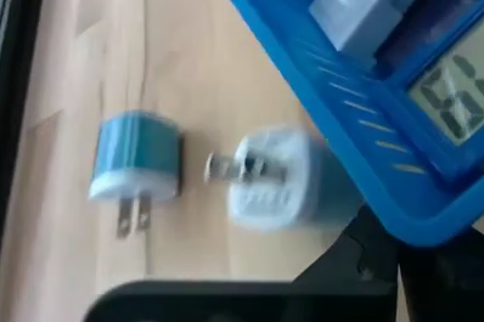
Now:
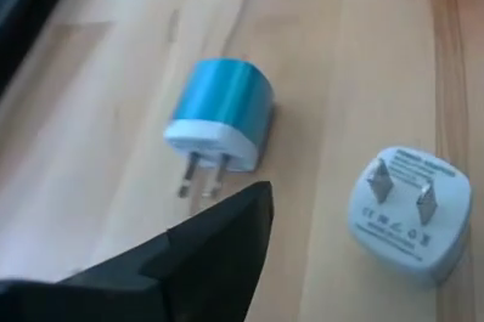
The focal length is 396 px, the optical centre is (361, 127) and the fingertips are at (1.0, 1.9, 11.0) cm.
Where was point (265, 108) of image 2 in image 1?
[173, 140]
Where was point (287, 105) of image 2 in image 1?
[192, 129]
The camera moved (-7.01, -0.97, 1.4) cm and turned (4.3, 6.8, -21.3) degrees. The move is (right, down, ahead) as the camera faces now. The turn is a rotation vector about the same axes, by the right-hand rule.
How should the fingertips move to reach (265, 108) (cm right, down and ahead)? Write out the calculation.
In image 1: (173, 140)
Lens distortion: small
With the camera's turn undone = (173, 140) rotated by (-4.3, -6.8, 21.3) degrees = (116, 88)
Disparity in x = 116 - 265 = -149 px
Pixels from centre = 116 - 361 = -245 px
Depth = (focal length * move right - pixels from centre * move ahead) / disparity = (396 * (-7.01) - (-245) * 1.4) / (-149) = (-2775.96 - (-343)) / (-149) = -2432.96 / (-149) = 16.3 cm
Right of the camera = (x - centre x) * depth / focal length = (265 - 361) * 16.3 / 396 = -4.0 cm
Down from the camera = (y - centre y) * depth / focal length = (108 - 127) * 16.3 / 396 = -0.8 cm
From the fingertips = (right, down, depth) - fingertips = (-4.0, -0.8, 16.3) - (1.0, 1.9, 11.0) = (-5.0, -2.7, 5.3) cm
Would closing now pinch that exact spot? no
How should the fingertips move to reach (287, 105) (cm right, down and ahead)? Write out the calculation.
In image 1: (192, 129)
Lens distortion: small
With the camera's turn undone = (192, 129) rotated by (-4.3, -6.8, 21.3) degrees = (141, 85)
Disparity in x = 141 - 287 = -146 px
Pixels from centre = 141 - 361 = -220 px
Depth = (focal length * move right - pixels from centre * move ahead) / disparity = (396 * (-7.01) - (-220) * 1.4) / (-146) = (-2775.96 - (-308)) / (-146) = -2467.96 / (-146) = 16.9 cm
Right of the camera = (x - centre x) * depth / focal length = (287 - 361) * 16.9 / 396 = -3.2 cm
Down from the camera = (y - centre y) * depth / focal length = (105 - 127) * 16.9 / 396 = -0.9 cm
From the fingertips = (right, down, depth) - fingertips = (-3.2, -0.9, 16.9) - (1.0, 1.9, 11.0) = (-4.2, -2.8, 5.9) cm
Would closing now pinch that exact spot? no
